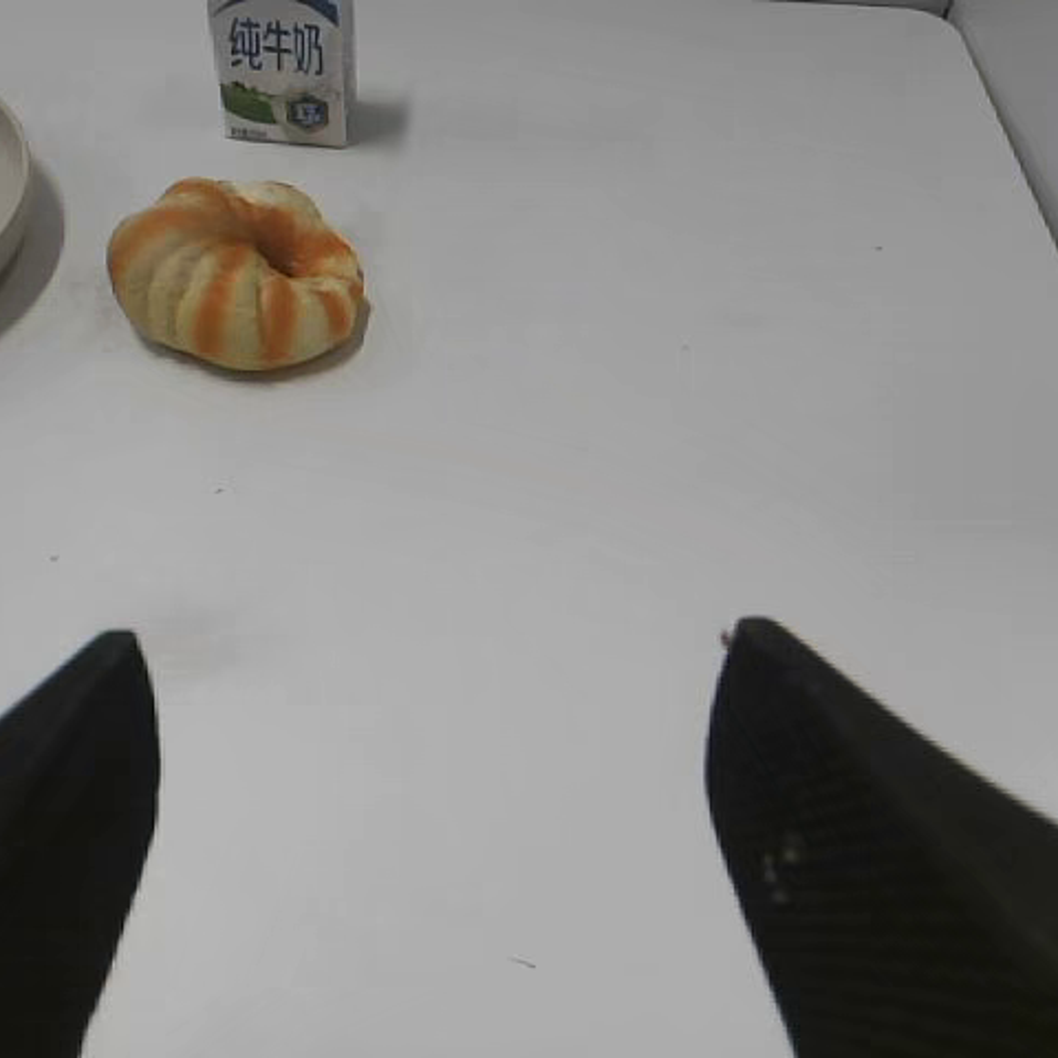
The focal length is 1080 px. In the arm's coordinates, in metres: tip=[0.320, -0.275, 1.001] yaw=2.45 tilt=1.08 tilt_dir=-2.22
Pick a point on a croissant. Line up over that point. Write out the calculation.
Croissant: pixel (230, 274)
Where the gripper would land: (492, 1056)
Error right in the picture ≈ -0.087 m
Error up in the picture ≈ 0.258 m
Picture right, in the arm's axes = (cos(yaw), sin(yaw)) = (cos(2.45), sin(2.45)) = (-0.770, 0.638)
Picture up, in the arm's axes = (-sin(yaw), cos(yaw)) = (-0.638, -0.770)
Move = error right * picture right + error up * picture up = -0.087 * (-0.770, 0.638) + 0.258 * (-0.638, -0.770) = (-0.098, -0.254) m
Target = tip + move = (0.320, -0.275) + (-0.098, -0.254) = (0.222, -0.529) m
Distance to move = sqrt((-0.098)^2 + (-0.254)^2) = 0.272 m
Lined up before the move (within 0.02 m)? 0.272 >= 0.02, so no
